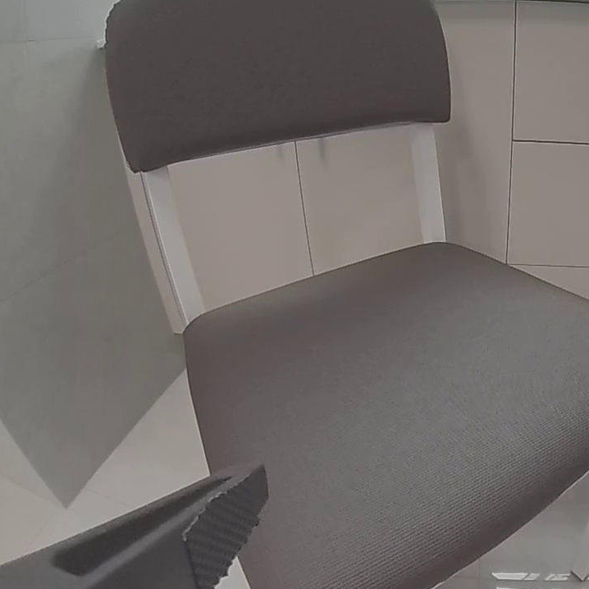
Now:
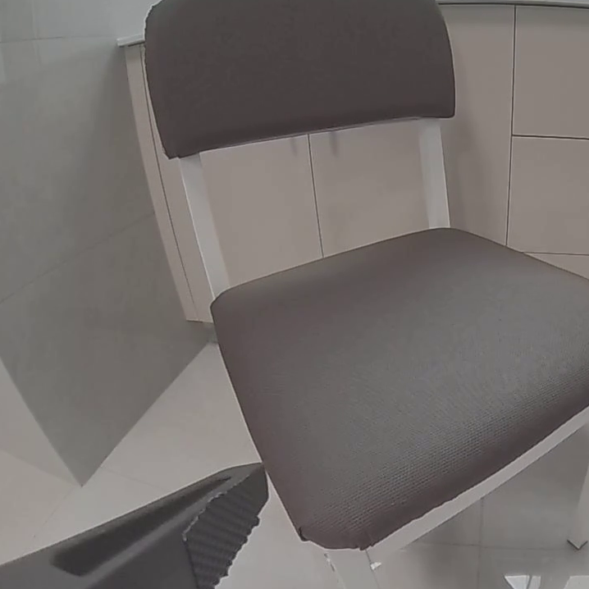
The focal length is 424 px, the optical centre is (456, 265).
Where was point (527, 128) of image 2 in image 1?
[528, 133]
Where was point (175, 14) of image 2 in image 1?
[138, 12]
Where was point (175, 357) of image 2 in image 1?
[160, 373]
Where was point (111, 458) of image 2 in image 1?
[95, 480]
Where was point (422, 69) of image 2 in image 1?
[413, 69]
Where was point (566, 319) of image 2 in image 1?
[574, 352]
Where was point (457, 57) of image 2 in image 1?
[453, 57]
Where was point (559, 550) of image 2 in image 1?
[562, 582]
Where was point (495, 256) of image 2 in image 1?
[494, 275]
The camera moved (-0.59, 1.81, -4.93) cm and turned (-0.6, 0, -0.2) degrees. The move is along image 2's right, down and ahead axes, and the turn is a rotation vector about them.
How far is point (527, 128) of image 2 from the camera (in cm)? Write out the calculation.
In image 1: (528, 133)
Lens distortion: small
Corrected for the turn = (528, 133) rotated by (0.6, 0, 0.2) degrees = (529, 128)
Shift in x = 529 - 527 = 2 px, too small to triangulate
Estimated depth ~ 71.6 cm
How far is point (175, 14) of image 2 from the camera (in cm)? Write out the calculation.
In image 1: (138, 12)
Lens distortion: too large to triangulate
Estimated depth ~ 34.5 cm
